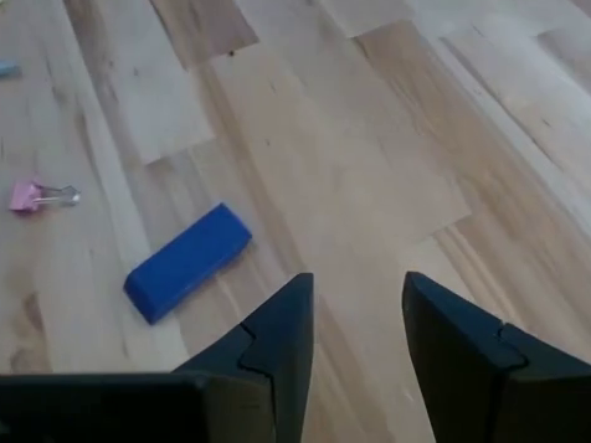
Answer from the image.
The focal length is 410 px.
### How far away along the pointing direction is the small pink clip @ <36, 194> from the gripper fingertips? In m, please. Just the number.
0.065

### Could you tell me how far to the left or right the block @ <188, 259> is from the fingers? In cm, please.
6.3 left

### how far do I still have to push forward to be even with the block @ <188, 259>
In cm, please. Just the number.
4.2

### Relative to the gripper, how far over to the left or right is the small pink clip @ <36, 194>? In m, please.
0.132 left

